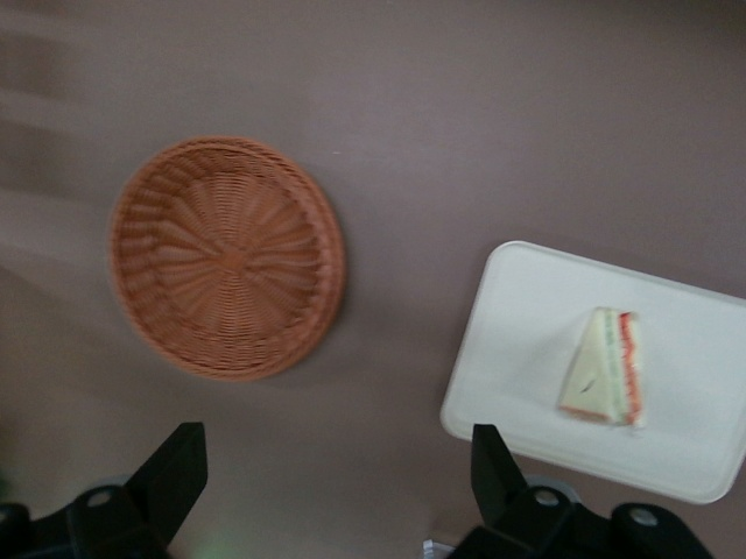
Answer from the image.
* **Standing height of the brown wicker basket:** 5.9 cm
